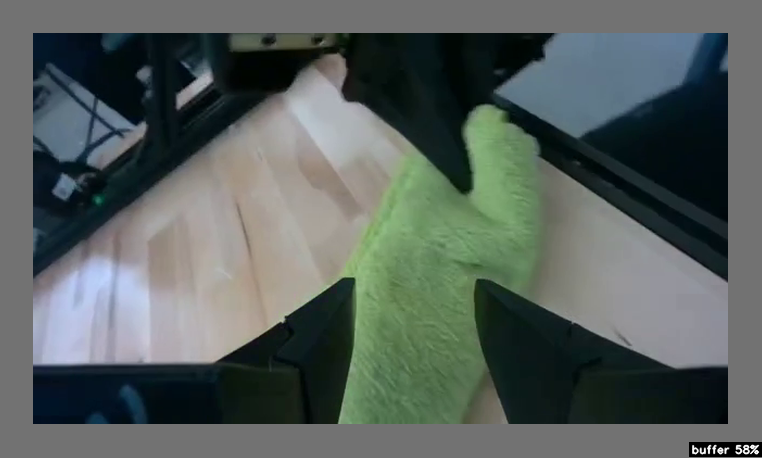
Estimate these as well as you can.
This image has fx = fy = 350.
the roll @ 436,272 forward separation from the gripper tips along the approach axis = 32 mm
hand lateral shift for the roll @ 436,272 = right: 11 mm
